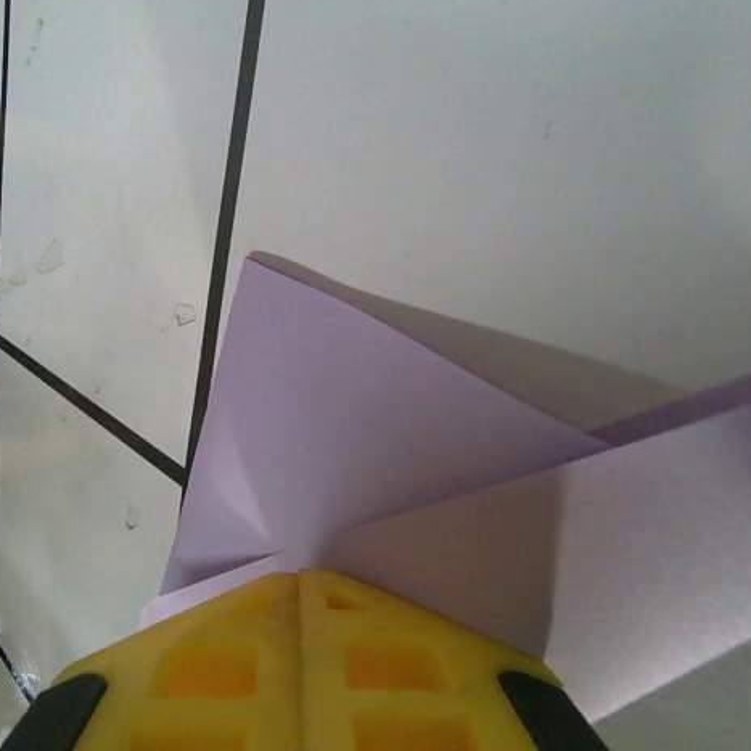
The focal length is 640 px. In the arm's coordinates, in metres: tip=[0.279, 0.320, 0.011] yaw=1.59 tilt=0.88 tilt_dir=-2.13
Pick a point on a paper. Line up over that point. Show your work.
Paper: pixel (340, 428)
Going straight down, the gripper lands at: (320, 597)
Offset right in the image ≈ 0.006 m
Offset up in the image ≈ 0.026 m
Image right, in the arm's axes = (cos(yaw), sin(yaw)) = (cos(1.59), sin(1.59)) = (-0.019, 1.000)
Image up, in the arm's axes = (-sin(yaw), cos(yaw)) = (-1.000, -0.019)
Move = offset right * image right + offset up * image up = 0.006 * (-0.019, 1.000) + 0.026 * (-1.000, -0.019) = (-0.026, 0.006) m
New position = tip + move = (0.279, 0.320) + (-0.026, 0.006) = (0.253, 0.326) m
Distance to move = sqrt((-0.026)^2 + 0.006^2) = 0.027 m
Lined up before moving (within 0.02 m)? 0.027 >= 0.02, so no
